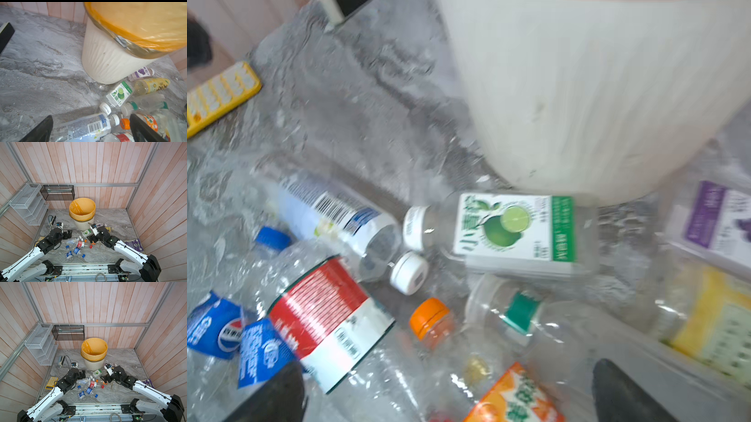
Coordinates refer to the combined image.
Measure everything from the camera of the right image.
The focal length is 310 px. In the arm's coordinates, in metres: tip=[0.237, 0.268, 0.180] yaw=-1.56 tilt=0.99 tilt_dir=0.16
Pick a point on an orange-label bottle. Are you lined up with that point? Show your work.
Orange-label bottle: pixel (508, 418)
Going straight down, the gripper lands at: (481, 379)
Offset right in the picture ≈ 0.015 m
Offset up in the picture ≈ -0.019 m
Picture right, in the arm's axes = (cos(yaw), sin(yaw)) = (cos(-1.56), sin(-1.56)) = (0.011, -1.000)
Picture up, in the arm's axes = (-sin(yaw), cos(yaw)) = (1.000, 0.011)
Move = offset right × picture right + offset up × picture up = 0.015 × (0.011, -1.000) + (-0.019) × (1.000, 0.011) = (-0.019, -0.015) m
New position = tip + move = (0.237, 0.268) + (-0.019, -0.015) = (0.218, 0.253) m
Length of the move = √((-0.019)² + (-0.015)²) = 0.024 m
Lined up (within 0.02 m)? 0.024 ≥ 0.02, so no
